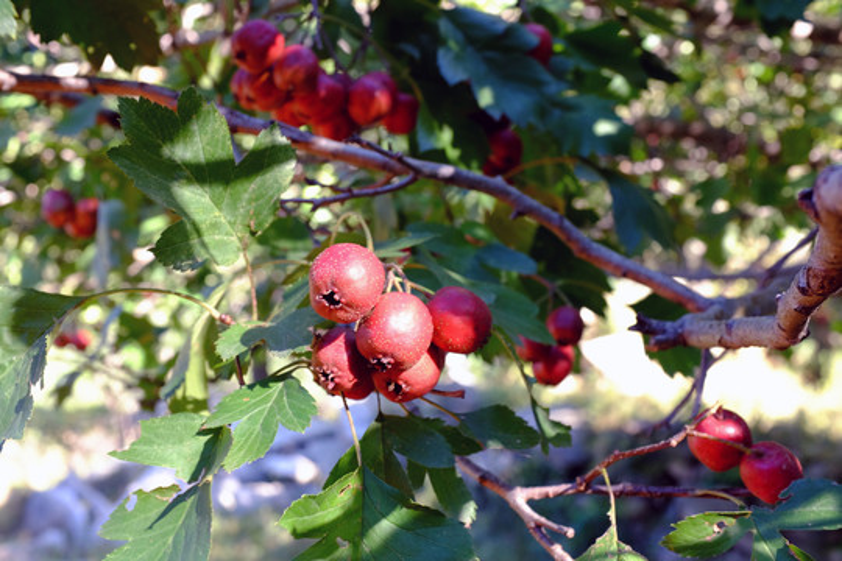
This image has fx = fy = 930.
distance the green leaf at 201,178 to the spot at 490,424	4 in.
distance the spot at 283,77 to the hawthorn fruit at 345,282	6 in.
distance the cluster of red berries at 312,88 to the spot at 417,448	6 in.
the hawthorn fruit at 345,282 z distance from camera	8 in.
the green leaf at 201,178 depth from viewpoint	9 in.
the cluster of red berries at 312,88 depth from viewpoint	14 in.
